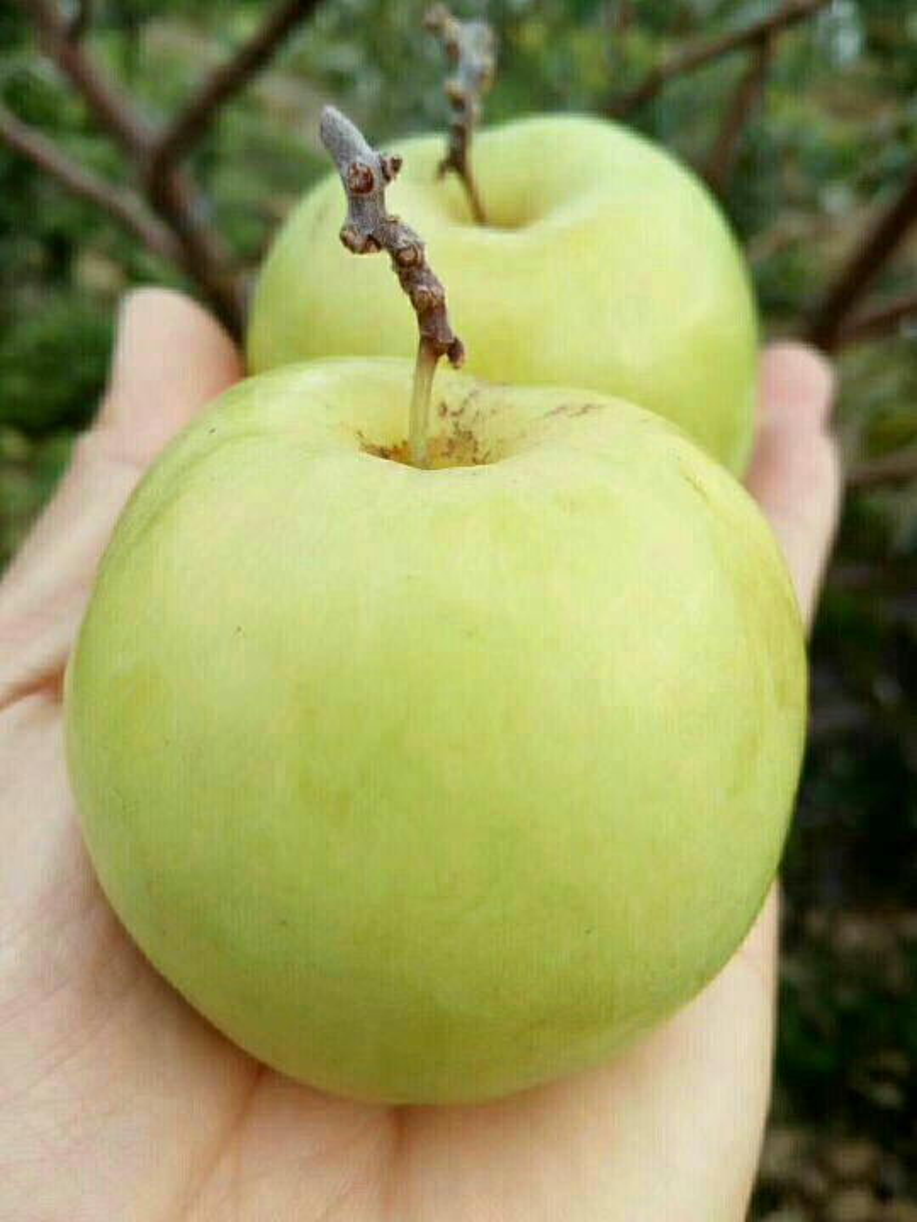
1. dist the green apple at (433,725) to the spot at (525,1022)?
roughly 0.033 m
2. What's the depth to the green apple at (433,725)?
Somewhere near 0.197 m.
3. Give me the range from the camera to the spot at (547,705).
The depth is 0.197 m.
4. Camera-to-spot at (525,1022) range?
Looks like 0.205 m.
5. Could you estimate how far the spot at (535,959) is from the camera?
0.202 m or so.
